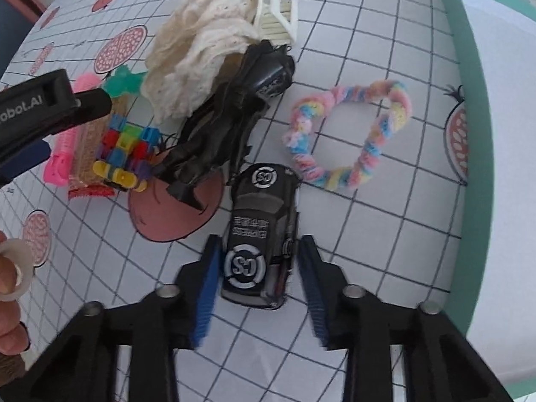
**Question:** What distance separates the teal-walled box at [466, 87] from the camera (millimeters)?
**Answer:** 120mm

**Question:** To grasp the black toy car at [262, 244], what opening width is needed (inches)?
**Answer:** 1.3in

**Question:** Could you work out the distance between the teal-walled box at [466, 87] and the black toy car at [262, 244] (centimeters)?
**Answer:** 15.6cm

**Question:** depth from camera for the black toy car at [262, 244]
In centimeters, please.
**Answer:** 10.9cm

